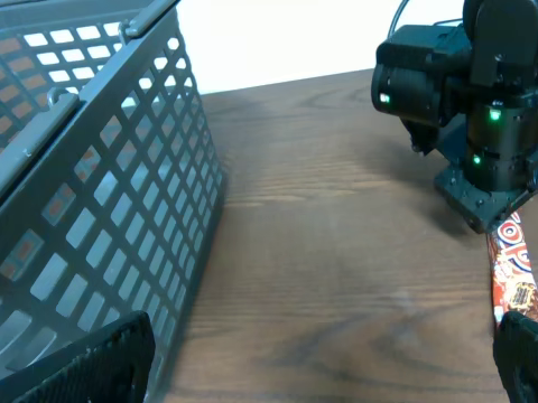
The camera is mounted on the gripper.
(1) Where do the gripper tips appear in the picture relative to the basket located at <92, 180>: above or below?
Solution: The gripper tips appear below the basket located at <92, 180> in the picture.
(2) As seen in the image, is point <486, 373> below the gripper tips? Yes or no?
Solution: Yes.
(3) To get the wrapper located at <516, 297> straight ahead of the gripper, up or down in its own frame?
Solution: Move the gripper down.
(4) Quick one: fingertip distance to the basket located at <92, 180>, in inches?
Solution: 8.5 in in a straight line.
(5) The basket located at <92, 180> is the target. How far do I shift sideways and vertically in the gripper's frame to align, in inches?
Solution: It's 6.0 in left and 0.8 in down in the gripper's frame.
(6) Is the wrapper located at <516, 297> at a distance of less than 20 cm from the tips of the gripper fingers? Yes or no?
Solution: No.
